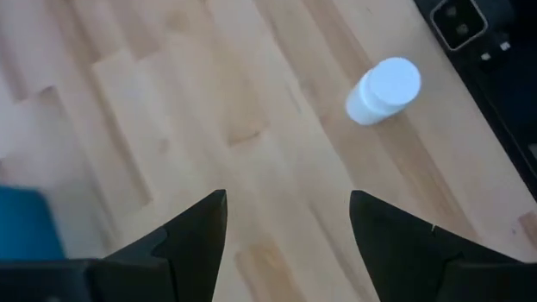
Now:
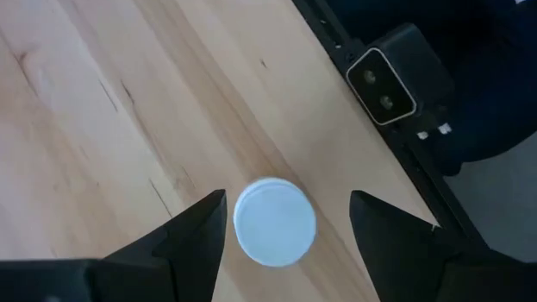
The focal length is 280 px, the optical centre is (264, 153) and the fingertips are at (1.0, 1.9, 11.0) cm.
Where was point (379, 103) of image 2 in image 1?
[456, 32]
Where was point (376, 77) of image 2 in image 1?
[456, 10]
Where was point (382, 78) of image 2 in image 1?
[462, 10]
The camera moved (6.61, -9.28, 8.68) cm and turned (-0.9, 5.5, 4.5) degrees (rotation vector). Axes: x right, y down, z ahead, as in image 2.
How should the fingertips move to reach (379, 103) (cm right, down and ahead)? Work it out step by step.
Same point in image 1: (456, 32)
Lens distortion: small
Without the rotation = (456, 32) rotated by (0.9, -5.5, -4.5) degrees = (411, 21)
Disparity in y = 21 − 103 = -82 px
Pixels from centre = 21 − 153 = -132 px
Depth = (focal length × move down − pixels from centre × move ahead) ÷ disparity = (280 × (-9.28) − (-132) × 8.68) ÷ (-82) = (-2598.4 − (-1145.76)) ÷ (-82) = -1452.64 ÷ (-82) = 17.7 cm
Right of the camera = (x − centre x) × depth ÷ focal length = (379 − 264) × 17.7 ÷ 280 = 7.3 cm
Down from the camera = (y − centre y) × depth ÷ focal length = (103 − 153) × 17.7 ÷ 280 = -3.2 cm
From the fingertips = (right, down, depth) − fingertips = (7.3, -3.2, 17.7) − (1.0, 1.9, 11.0) = (6.3, -5.1, 6.7) cm
Would closing now pinch that exact spot? no
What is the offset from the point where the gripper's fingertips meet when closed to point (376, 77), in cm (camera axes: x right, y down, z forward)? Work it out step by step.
Same point in image 1: (456, 10)
Lens distortion: small
Without the rotation = (456, 10) rotated by (0.9, -5.5, -4.5) degrees = (409, 0)
Disparity in y = 0 − 77 = -77 px
Pixels from centre = 0 − 153 = -153 px
Depth = (focal length × move down − pixels from centre × move ahead) ÷ disparity = (280 × (-9.28) − (-153) × 8.68) ÷ (-77) = (-2598.4 − (-1328.04)) ÷ (-77) = -1270.36 ÷ (-77) = 16.5 cm
Right of the camera = (x − centre x) × depth ÷ focal length = (376 − 264) × 16.5 ÷ 280 = 6.6 cm
Down from the camera = (y − centre y) × depth ÷ focal length = (77 − 153) × 16.5 ÷ 280 = -4.5 cm
From the fingertips = (right, down, depth) − fingertips = (6.6, -4.5, 16.5) − (1.0, 1.9, 11.0) = (5.6, -6.4, 5.5) cm
Would closing now pinch that exact spot? no
